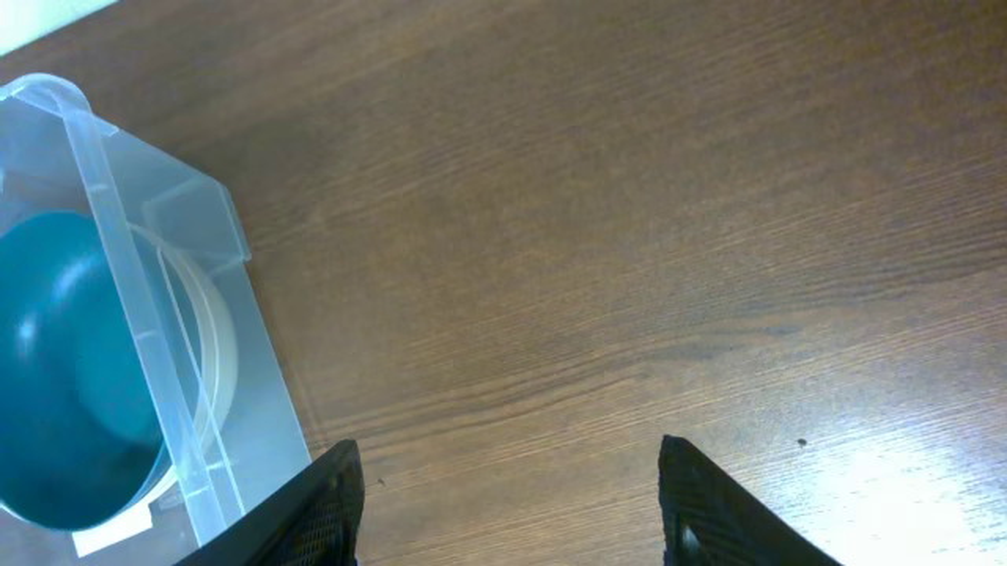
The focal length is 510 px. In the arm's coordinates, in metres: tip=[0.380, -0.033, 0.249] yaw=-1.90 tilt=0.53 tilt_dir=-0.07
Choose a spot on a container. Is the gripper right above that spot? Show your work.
Container: pixel (246, 415)
Spot straight below the gripper: (557, 363)
Offset right in the picture: about -0.205 m
Offset up in the picture: about -0.035 m
Picture right, in the arm's axes = (cos(yaw), sin(yaw)) = (cos(-1.90), sin(-1.90)) = (-0.323, -0.946)
Picture up, in the arm's axes = (-sin(yaw), cos(yaw)) = (0.946, -0.323)
Move = offset right * picture right + offset up * picture up = -0.205 * (-0.323, -0.946) + (-0.035) * (0.946, -0.323) = (0.033, 0.205) m
Target = tip + move = (0.380, -0.033) + (0.033, 0.205) = (0.413, 0.172) m
Length of the move = sqrt(0.033^2 + 0.205^2) = 0.208 m
Lined up (within 0.02 m)? 0.208 >= 0.02, so no
